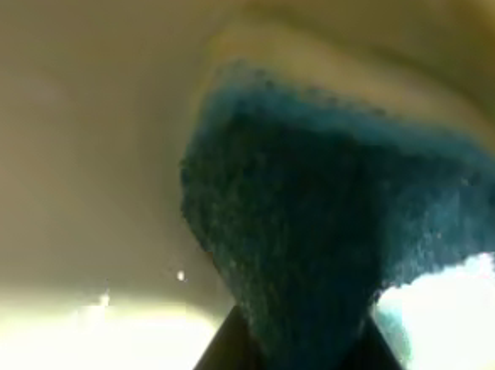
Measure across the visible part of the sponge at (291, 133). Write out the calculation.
True span ≈ 4.2 cm
Edge pixels: (226, 35), (393, 284)
Span in the image = √((393 − 226)² + (284 − 35)²) = 300 px
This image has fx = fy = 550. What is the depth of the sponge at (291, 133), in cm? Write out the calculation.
Depth = focal length × true span / span in the image = 550 × 4.2 / 300 = 7.7 cm
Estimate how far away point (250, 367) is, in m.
0.068
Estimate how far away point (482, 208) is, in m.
0.080
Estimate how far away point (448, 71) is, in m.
0.085
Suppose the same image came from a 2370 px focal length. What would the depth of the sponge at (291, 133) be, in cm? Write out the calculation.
Depth = focal length × true span / span in the image = 2370 × 4.2 / 300 = 33.2 cm
